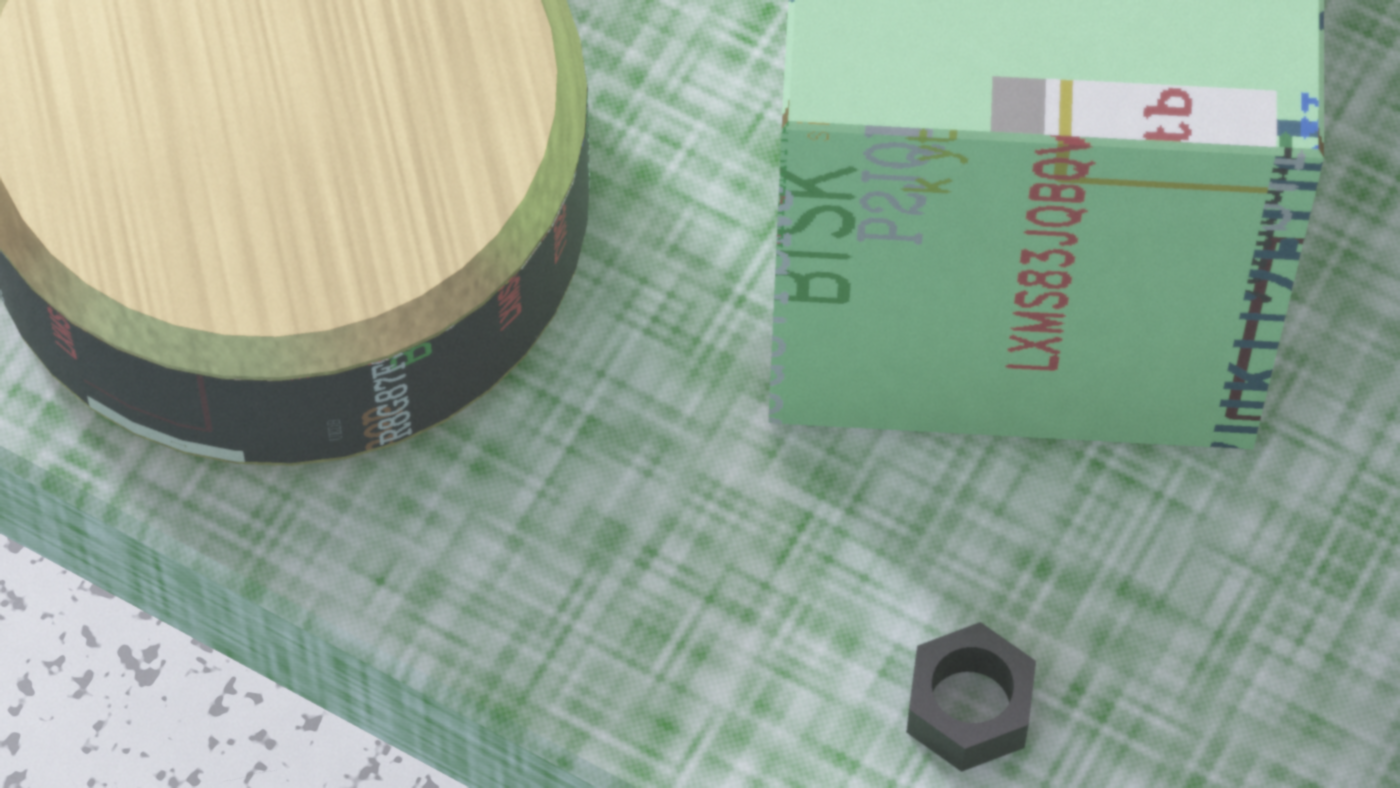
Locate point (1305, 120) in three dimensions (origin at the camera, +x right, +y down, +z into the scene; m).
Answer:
(0.075, -0.034, 0.625)

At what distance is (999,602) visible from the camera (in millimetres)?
688

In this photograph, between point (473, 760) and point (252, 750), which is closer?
point (473, 760)

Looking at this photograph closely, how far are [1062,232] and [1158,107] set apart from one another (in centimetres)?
2.6

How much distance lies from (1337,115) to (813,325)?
0.096 m

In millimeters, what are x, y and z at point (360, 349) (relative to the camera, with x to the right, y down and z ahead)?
(-45, -6, 668)

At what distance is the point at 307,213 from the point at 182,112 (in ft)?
0.076

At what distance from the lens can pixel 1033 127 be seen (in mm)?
624

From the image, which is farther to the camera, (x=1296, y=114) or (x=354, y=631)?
(x=354, y=631)

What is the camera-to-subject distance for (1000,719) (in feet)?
2.200

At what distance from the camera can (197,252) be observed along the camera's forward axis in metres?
0.671

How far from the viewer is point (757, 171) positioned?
2.353ft

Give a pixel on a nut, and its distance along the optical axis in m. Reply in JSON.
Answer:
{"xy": [989, 662], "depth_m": 0.678}

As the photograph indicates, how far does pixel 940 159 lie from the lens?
2.065 ft

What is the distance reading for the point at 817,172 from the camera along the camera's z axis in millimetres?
634

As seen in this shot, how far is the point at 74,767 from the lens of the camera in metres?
1.623

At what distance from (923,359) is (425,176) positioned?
0.071 metres

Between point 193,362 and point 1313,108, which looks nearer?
point 1313,108
